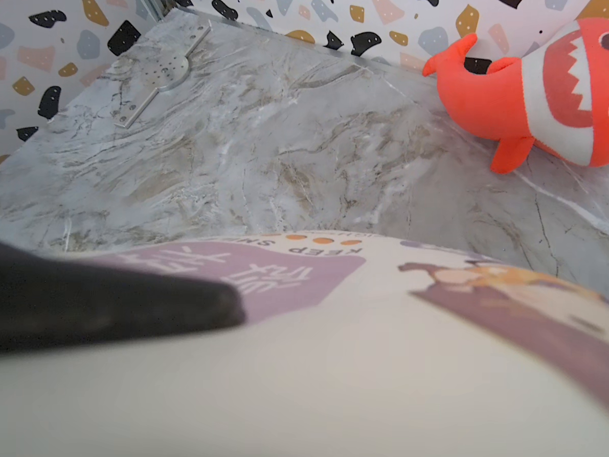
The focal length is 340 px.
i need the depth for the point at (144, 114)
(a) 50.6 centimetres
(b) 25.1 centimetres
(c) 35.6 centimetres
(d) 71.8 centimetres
(a)

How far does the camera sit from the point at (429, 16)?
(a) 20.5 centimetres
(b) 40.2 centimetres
(b)

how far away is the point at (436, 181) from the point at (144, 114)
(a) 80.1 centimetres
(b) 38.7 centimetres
(b)

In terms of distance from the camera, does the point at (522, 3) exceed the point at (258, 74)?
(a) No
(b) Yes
(a)

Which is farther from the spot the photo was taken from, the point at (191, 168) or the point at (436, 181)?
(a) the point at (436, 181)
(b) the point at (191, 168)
(b)

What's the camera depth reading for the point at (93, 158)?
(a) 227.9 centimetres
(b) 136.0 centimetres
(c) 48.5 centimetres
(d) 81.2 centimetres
(c)

